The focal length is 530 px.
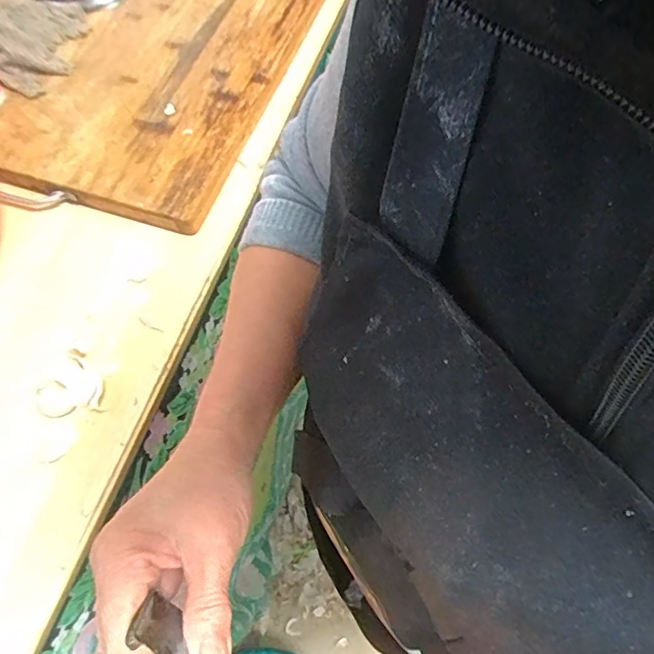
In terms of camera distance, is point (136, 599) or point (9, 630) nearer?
point (136, 599)

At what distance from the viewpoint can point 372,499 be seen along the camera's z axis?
0.229m

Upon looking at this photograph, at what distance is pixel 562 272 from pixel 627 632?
0.116m

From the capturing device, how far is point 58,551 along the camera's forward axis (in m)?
0.407

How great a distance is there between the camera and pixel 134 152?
1.762 ft

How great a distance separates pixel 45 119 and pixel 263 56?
0.763 ft

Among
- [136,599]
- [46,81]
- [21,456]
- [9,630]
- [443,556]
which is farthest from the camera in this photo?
[46,81]

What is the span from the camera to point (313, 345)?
0.255 metres

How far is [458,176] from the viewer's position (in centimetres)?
17.6

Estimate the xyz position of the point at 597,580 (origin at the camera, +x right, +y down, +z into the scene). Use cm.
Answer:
(8.8, 8.3, 16.1)

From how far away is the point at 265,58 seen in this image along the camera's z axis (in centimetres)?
58.1

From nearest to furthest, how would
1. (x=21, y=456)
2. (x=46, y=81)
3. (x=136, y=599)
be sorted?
(x=136, y=599)
(x=21, y=456)
(x=46, y=81)

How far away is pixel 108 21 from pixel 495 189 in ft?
2.042

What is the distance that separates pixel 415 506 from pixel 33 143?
1.741ft

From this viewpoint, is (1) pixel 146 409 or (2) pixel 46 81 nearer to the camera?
(1) pixel 146 409

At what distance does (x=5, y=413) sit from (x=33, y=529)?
0.099 m

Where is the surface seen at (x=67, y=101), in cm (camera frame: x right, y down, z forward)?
(-26.7, -23.3, 57.9)

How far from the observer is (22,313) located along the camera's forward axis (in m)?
0.505

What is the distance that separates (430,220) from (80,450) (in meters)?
0.372

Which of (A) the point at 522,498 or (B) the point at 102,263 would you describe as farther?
(B) the point at 102,263

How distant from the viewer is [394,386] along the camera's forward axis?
0.208m

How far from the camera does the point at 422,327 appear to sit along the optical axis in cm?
19.2

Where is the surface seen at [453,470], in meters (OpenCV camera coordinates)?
(0.048, 0.055, 0.193)
